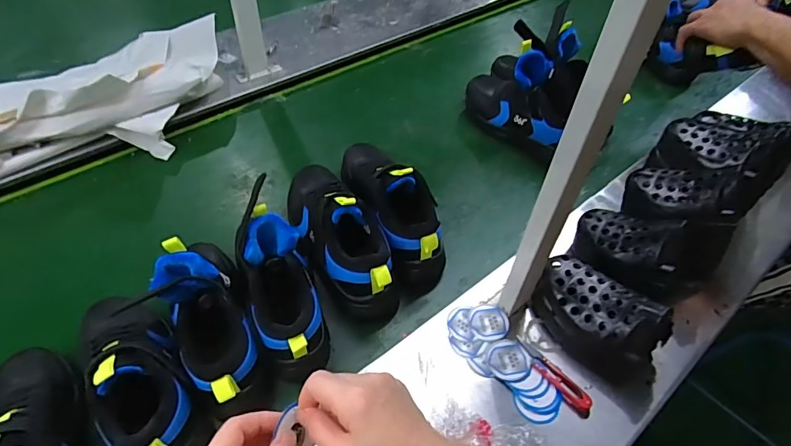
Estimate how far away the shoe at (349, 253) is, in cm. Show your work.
Opposite edges: (304, 166), (389, 318)
True size across the view ≈ 23.6 cm
Size in pixels = √((389 − 304)² + (318 − 166)²) = 174 px
Focal length ≈ 450 px
Distance = focal length × true size ÷ size in pixels = 450 × 23.6 ÷ 174 = 61.0 cm
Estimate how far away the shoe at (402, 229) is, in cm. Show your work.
Opposite edges: (357, 142), (436, 286)
True size across the view ≈ 23.7 cm
Size in pixels = √((436 − 357)² + (286 − 142)²) = 164 px
Distance = focal length × true size ÷ size in pixels = 450 × 23.7 ÷ 164 = 65.0 cm
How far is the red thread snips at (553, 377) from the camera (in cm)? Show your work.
Opposite edges: (520, 341), (590, 412)
True size across the view ≈ 11.5 cm
Size in pixels = √((590 − 520)² + (412 − 341)²) = 100 px
Distance = focal length × true size ÷ size in pixels = 450 × 11.5 ÷ 100 = 51.8 cm
